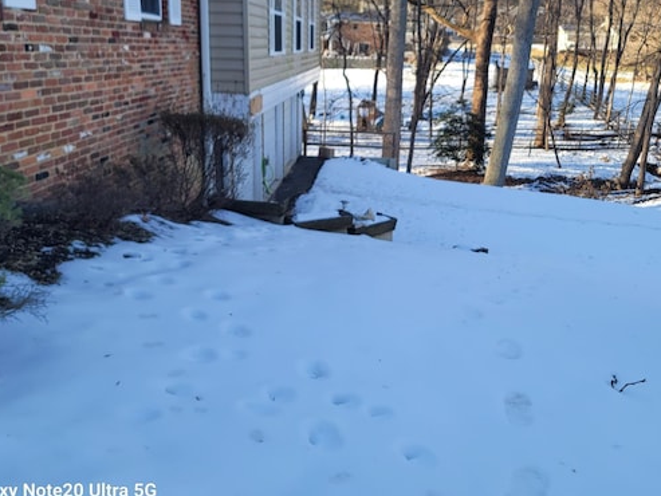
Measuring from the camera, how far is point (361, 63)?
166ft

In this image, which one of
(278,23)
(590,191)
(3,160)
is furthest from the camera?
(590,191)

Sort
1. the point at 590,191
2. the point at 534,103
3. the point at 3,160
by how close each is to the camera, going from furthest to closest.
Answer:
the point at 534,103 > the point at 590,191 > the point at 3,160

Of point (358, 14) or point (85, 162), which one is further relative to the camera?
point (358, 14)

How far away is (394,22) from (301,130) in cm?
391

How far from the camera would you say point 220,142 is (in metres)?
6.68

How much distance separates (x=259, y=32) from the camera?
899 centimetres

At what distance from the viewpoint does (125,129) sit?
6.17 meters

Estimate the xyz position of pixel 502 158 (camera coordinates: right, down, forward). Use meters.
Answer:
(3.67, -1.91, 12.86)

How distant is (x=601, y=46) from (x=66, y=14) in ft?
224

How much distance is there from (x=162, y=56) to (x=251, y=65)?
175cm

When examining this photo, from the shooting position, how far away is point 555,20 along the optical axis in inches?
873

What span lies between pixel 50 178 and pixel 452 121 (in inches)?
613

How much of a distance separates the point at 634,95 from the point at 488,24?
2527cm

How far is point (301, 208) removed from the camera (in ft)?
30.3

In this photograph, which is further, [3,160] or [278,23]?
[278,23]

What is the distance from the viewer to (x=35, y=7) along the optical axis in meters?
4.49

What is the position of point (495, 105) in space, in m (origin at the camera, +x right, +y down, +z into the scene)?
(9.68, -8.39, 35.20)

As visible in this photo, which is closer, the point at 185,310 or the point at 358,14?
the point at 185,310

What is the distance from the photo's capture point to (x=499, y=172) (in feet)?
42.6

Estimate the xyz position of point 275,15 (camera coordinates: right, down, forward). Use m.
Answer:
(-0.97, -4.11, 10.64)

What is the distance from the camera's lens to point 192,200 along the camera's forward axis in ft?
20.8

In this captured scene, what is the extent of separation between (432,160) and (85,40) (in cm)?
1689
